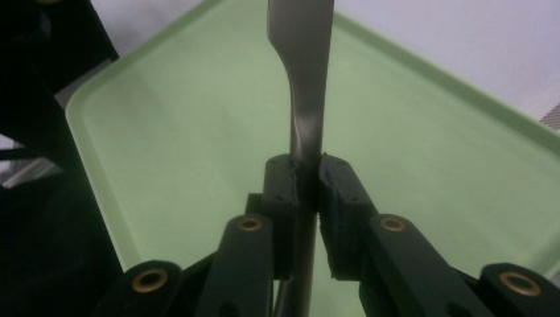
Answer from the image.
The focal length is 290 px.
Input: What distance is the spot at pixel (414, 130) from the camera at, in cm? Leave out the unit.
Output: 20.5
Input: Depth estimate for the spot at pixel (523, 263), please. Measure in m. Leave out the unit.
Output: 0.152
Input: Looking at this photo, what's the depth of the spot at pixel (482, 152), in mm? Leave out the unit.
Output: 186
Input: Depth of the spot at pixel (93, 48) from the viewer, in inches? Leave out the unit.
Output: 13.2
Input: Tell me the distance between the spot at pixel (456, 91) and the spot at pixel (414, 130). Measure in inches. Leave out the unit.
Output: 1.7
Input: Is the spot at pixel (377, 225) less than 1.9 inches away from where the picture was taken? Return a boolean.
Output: false
